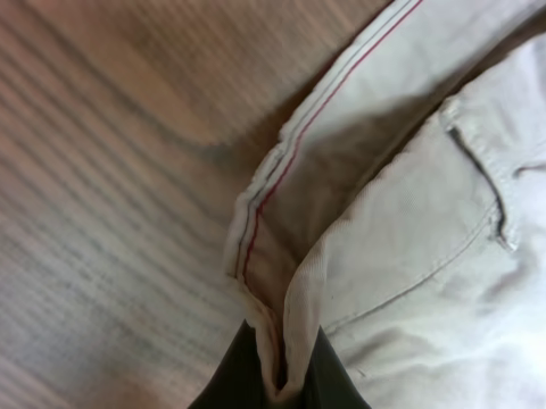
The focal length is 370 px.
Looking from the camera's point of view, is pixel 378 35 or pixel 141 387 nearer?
pixel 378 35

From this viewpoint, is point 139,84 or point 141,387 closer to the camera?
point 139,84

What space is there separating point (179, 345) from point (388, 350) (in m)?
0.088

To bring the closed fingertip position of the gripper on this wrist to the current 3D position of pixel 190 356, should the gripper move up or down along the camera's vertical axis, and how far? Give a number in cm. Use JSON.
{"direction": "down", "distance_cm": 3.0}

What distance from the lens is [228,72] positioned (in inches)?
5.25

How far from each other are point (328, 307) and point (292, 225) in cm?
3.5

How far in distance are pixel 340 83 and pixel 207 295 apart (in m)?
0.098

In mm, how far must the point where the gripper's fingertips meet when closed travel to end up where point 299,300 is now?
13

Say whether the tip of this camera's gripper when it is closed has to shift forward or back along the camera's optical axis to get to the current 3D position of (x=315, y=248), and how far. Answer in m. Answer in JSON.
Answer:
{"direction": "forward", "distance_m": 0.044}

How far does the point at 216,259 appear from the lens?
14.8 cm

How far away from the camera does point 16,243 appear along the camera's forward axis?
0.454 feet

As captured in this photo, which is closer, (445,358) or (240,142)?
(240,142)

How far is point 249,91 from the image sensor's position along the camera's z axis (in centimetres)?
13.6

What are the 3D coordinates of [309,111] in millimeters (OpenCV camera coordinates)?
(14, -34, 136)

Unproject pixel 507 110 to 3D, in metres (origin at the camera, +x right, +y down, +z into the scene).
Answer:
(0.092, -0.037, 0.141)

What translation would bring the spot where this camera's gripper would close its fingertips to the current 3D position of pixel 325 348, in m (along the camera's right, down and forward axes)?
(0.009, -0.005, -0.021)

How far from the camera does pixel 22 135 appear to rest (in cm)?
13.1

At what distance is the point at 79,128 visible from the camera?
0.435ft

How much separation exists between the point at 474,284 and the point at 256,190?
0.326 ft

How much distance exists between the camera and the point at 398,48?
0.136 meters

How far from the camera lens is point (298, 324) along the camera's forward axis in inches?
3.40

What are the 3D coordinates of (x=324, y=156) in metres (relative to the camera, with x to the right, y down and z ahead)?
(0.020, -0.018, 0.141)

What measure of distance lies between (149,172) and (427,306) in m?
0.123

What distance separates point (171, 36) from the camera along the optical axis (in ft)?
0.424

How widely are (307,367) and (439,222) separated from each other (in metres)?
0.102
